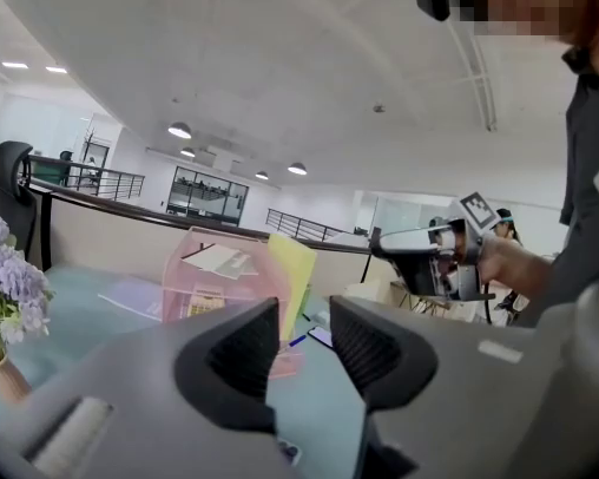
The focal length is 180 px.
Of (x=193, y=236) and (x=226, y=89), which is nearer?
(x=193, y=236)

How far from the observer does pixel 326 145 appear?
15.746ft

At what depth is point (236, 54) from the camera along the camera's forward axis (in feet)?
6.20

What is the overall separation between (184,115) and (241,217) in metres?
4.00

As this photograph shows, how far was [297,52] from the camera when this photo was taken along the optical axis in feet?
5.95

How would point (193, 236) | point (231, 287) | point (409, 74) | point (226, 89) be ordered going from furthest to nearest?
1. point (226, 89)
2. point (409, 74)
3. point (193, 236)
4. point (231, 287)

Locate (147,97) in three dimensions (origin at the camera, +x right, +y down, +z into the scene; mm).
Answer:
(-3810, -3354, 2670)

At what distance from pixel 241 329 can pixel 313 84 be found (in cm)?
375.7

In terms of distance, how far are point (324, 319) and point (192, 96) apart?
16.483ft

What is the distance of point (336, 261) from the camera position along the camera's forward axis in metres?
1.13

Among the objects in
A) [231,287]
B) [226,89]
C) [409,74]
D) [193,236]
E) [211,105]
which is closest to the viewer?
[231,287]

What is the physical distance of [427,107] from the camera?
2300 mm

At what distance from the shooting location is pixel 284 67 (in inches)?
85.54

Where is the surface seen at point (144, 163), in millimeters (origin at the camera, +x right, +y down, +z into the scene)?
(-5562, -2510, 4697)

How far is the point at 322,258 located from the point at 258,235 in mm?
460

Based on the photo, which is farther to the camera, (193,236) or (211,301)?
(193,236)

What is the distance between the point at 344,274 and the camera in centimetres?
121.5

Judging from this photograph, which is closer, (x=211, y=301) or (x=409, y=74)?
(x=211, y=301)

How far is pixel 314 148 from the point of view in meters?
5.06

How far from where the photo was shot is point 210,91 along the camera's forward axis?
2.83m

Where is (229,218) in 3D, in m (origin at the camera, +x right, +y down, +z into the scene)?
(-2.681, -0.746, 6.454)

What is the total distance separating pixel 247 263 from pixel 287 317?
0.18 meters

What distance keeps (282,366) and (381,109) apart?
9.722 feet
